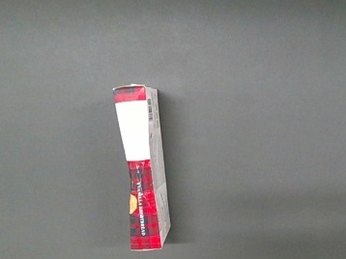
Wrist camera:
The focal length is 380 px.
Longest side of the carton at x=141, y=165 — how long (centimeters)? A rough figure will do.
21 centimeters

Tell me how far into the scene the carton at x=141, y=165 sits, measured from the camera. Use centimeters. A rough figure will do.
47 centimeters

